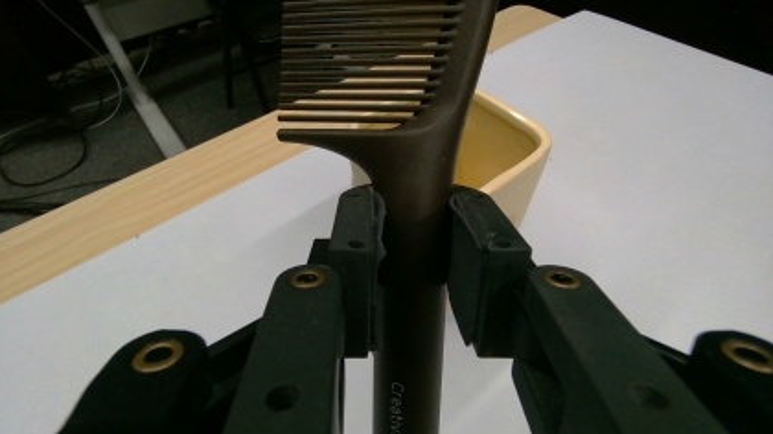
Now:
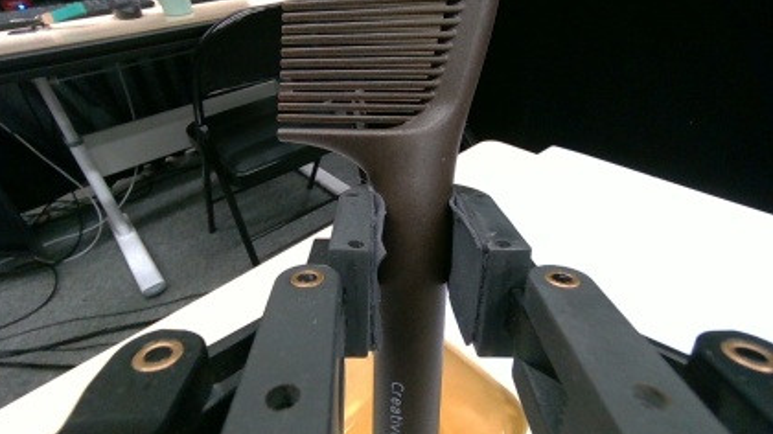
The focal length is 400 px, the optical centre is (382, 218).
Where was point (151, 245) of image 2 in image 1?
[172, 117]
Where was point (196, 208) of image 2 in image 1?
[213, 84]
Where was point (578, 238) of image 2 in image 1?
[594, 91]
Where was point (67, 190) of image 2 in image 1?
[84, 56]
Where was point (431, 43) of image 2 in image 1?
moved
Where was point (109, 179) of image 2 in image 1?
[125, 45]
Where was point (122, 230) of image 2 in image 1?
[142, 100]
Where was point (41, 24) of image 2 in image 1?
out of view
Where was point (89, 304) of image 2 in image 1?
[119, 168]
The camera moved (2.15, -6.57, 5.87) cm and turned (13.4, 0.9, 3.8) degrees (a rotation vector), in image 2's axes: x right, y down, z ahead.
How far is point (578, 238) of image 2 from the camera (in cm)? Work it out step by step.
In image 1: (594, 91)
Lens distortion: small
Corrected for the turn = (594, 91) rotated by (-13.4, -0.9, -3.8) degrees = (571, 176)
Shift in y = 176 − 238 = -62 px
Pixels from centre = 176 − 218 = -42 px
Depth = (focal length × move down − pixels from centre × move ahead) ÷ shift = (400 × (-6.57) − (-42) × 5.87) ÷ (-62) = (-2628 − (-246.54)) ÷ (-62) = -2381.46 ÷ (-62) = 38.4 cm
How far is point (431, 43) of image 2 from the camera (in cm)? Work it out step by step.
In image 1: it moved, so can't triangulate
Depth by eye ≈ 8.7 cm
